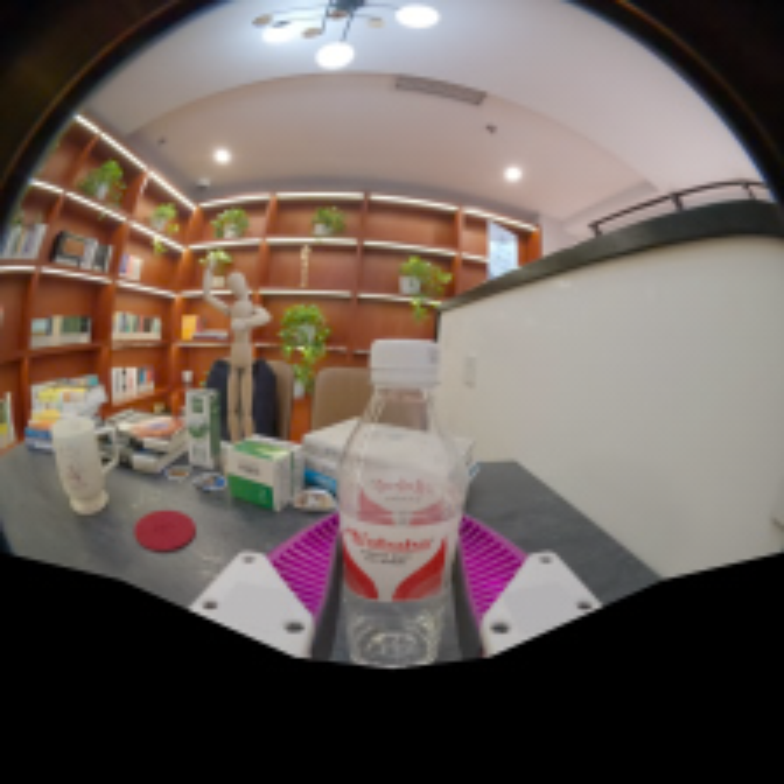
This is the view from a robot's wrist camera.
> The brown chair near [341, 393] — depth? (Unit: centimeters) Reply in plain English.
From where the picture was taken, the brown chair near [341, 393] is about 102.1 cm away.
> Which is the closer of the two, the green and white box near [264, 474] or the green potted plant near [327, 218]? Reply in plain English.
Measured from the camera, the closer of the green and white box near [264, 474] and the green potted plant near [327, 218] is the green and white box.
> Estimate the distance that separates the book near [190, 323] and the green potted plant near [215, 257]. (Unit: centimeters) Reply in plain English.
The distance from the book near [190, 323] to the green potted plant near [215, 257] is 58.9 cm.
